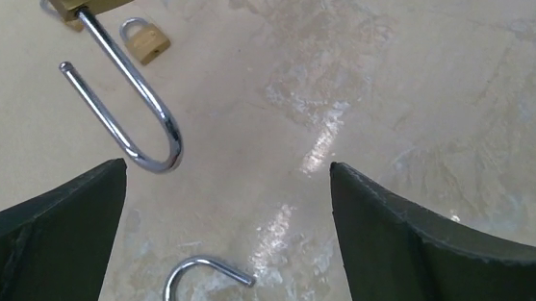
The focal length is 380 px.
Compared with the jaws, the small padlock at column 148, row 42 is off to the left.
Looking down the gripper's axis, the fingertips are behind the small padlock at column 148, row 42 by 22.3 centimetres.
